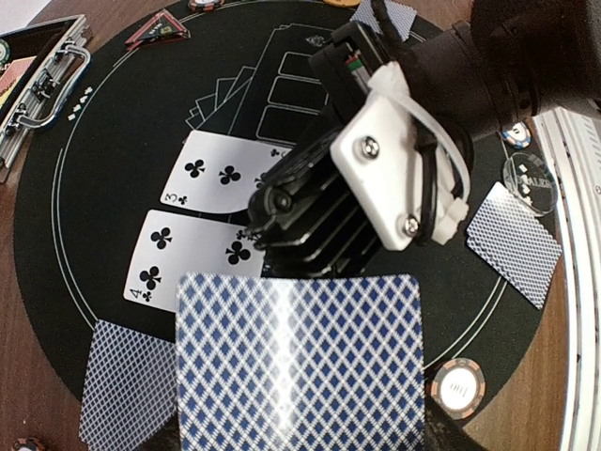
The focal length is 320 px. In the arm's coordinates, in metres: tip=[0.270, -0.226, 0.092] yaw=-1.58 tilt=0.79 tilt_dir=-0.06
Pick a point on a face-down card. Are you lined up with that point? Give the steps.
Face-down card: pixel (296, 362)
Going straight down, the gripper lands at: (312, 398)
Offset right in the picture ≈ -0.006 m
Offset up in the picture ≈ 0.014 m
Picture right, in the arm's axes = (cos(yaw), sin(yaw)) = (cos(-1.58), sin(-1.58)) = (-0.009, -1.000)
Picture up, in the arm's axes = (-sin(yaw), cos(yaw)) = (1.000, -0.009)
Move = offset right × picture right + offset up × picture up = -0.006 × (-0.009, -1.000) + 0.014 × (1.000, -0.009) = (0.014, 0.006) m
New position = tip + move = (0.270, -0.226) + (0.014, 0.006) = (0.284, -0.220) m
Length of the move = √(0.014² + 0.006²) = 0.015 m
Lined up (within 0.02 m)? 0.015 < 0.02, so yes
